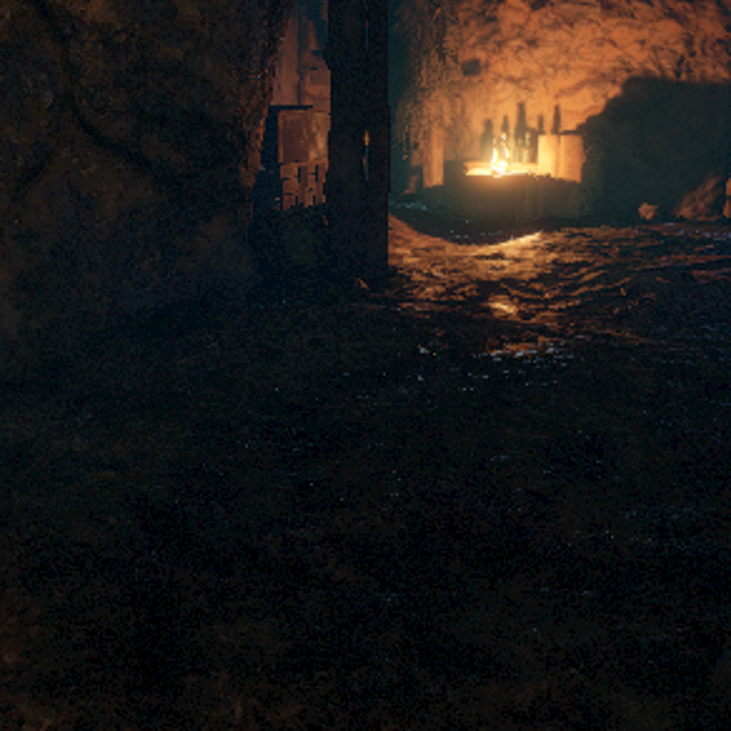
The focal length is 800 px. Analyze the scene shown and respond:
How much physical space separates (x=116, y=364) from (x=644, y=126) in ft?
26.8

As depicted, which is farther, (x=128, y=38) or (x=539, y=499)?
(x=128, y=38)

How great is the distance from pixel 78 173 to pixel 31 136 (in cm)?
58

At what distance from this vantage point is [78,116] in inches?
216

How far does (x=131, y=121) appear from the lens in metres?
5.90

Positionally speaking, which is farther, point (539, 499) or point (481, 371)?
point (481, 371)

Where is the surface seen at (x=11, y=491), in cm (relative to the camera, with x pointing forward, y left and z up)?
(370, 171, -61)

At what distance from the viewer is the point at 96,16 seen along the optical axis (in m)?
5.24

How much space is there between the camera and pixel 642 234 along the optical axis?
9.34m

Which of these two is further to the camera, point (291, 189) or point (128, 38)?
point (291, 189)

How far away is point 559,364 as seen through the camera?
18.3 feet

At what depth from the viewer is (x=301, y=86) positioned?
1321cm

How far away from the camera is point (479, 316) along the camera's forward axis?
22.7 feet

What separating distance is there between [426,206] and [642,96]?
3107mm

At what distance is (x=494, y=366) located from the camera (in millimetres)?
5658

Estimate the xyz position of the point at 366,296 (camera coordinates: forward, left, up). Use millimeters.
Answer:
(7361, 33, 645)

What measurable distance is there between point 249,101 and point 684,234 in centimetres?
513

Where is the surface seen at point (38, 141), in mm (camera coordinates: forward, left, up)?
(5152, 2280, 1564)

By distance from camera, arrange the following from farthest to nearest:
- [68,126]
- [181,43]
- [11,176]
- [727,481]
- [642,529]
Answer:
[181,43], [68,126], [11,176], [727,481], [642,529]

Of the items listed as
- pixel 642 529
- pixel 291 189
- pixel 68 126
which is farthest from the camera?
pixel 291 189

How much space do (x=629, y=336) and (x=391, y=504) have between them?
3411 millimetres

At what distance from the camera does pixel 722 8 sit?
32.7 ft

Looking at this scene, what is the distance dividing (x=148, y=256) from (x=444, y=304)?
8.75 ft
